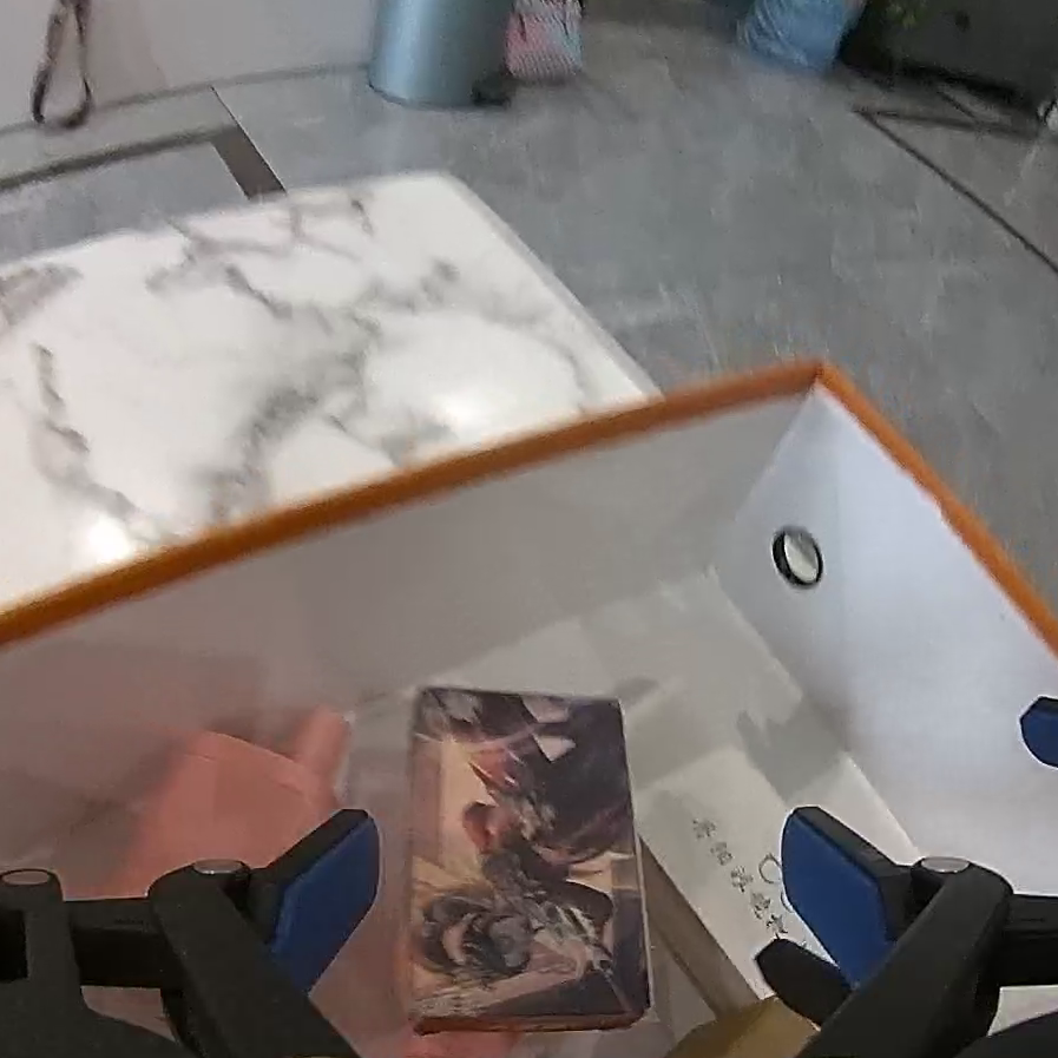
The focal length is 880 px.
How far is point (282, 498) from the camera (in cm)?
32.4
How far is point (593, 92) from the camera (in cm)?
155.5
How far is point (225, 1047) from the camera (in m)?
0.06
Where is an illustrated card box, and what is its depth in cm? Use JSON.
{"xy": [526, 932], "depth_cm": 18.9}
